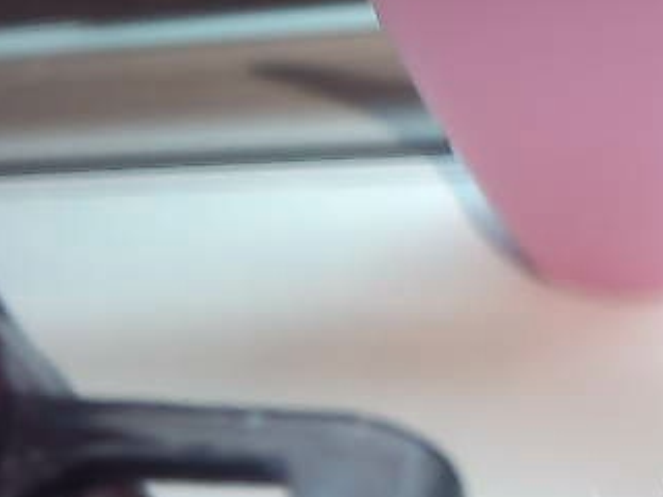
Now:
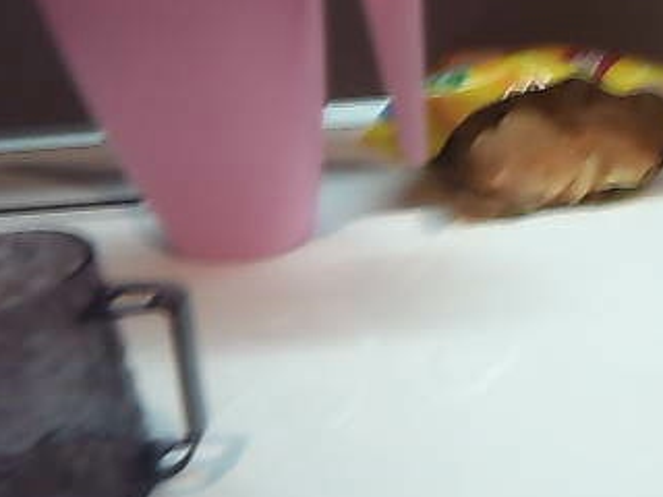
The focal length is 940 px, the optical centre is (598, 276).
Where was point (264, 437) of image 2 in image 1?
out of view
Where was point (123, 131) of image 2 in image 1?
[467, 106]
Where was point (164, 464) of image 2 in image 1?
out of view
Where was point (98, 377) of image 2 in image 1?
out of view
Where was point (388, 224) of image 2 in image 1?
out of view
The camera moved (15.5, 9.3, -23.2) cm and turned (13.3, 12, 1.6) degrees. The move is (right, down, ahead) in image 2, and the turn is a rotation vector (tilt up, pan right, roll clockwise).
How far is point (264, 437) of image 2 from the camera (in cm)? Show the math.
Same point in image 1: out of view, so can't triangulate
Depth ≈ 39.6 cm
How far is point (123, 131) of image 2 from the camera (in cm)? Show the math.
Same point in image 1: (467, 106)
Lens distortion: small
With the camera's turn undone = (467, 106) rotated by (-13.3, -12, -1.6) degrees = (258, 330)
Shift in y = 330 - 131 = 199 px
Pixels from centre = 330 - 276 = 54 px
Depth = (focal length · move down - pixels from centre · move ahead) / shift = (940 · 9.3 - 54 · (-23.2)) / 199 = (8742 - (-1252.8)) / 199 = 9994.8 / 199 = 50.2 cm
